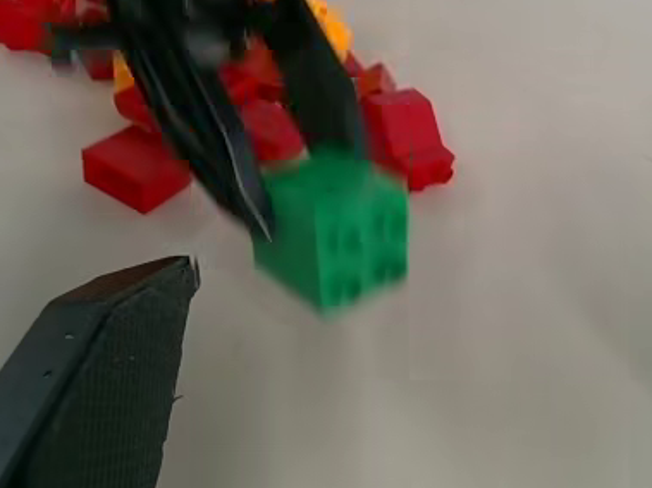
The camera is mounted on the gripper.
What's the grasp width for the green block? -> 1.6 inches
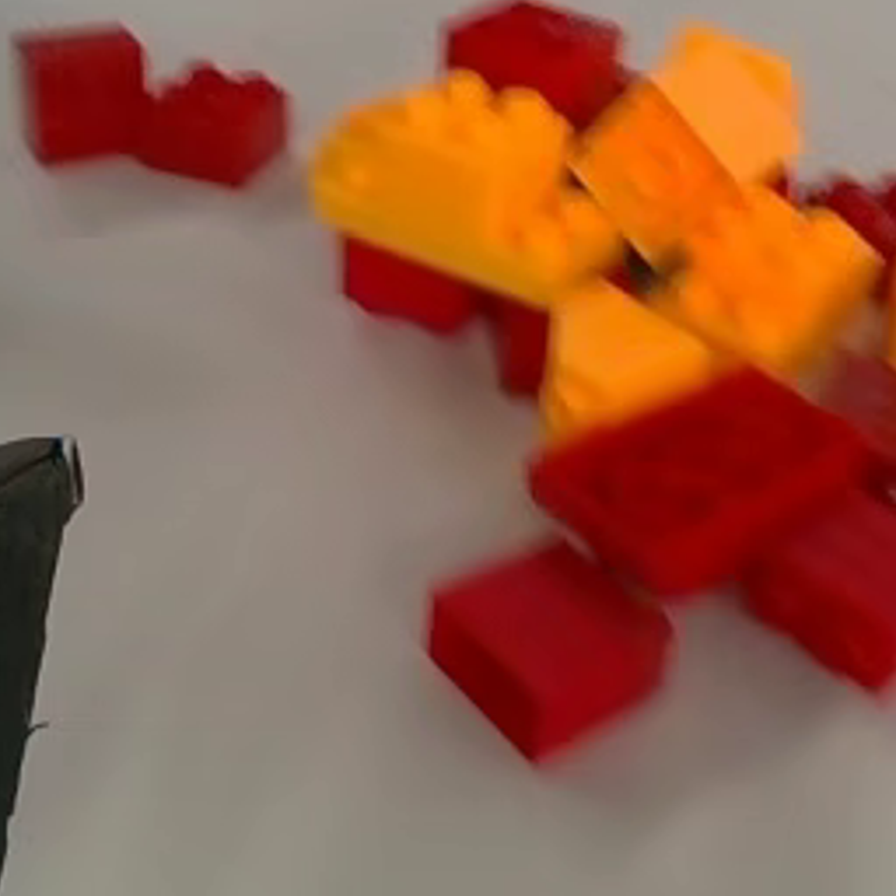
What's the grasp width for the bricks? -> 1.6 inches
